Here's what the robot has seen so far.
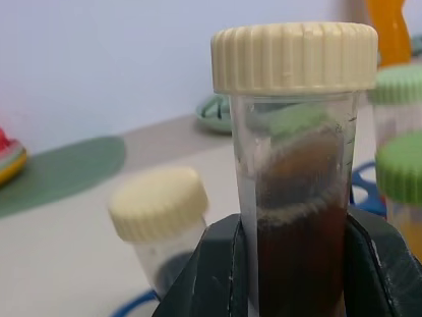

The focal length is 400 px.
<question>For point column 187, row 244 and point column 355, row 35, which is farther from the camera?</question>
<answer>point column 187, row 244</answer>
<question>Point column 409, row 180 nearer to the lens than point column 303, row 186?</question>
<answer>No.</answer>
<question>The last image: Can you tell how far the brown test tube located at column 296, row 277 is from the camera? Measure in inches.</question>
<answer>3.1</answer>
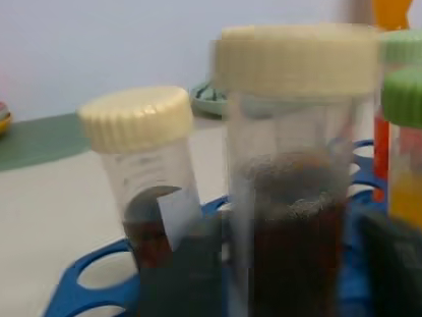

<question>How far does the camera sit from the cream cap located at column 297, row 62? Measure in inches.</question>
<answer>3.0</answer>
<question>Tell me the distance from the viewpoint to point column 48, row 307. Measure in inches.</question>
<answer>6.3</answer>
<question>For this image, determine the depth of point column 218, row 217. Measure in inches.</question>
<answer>4.2</answer>
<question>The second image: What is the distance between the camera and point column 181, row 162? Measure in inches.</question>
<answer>5.3</answer>
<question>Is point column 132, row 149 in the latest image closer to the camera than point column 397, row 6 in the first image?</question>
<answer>Yes.</answer>
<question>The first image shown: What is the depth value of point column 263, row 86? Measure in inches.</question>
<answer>2.8</answer>
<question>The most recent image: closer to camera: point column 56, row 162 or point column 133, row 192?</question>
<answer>point column 133, row 192</answer>
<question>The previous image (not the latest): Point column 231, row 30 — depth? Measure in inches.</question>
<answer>3.0</answer>
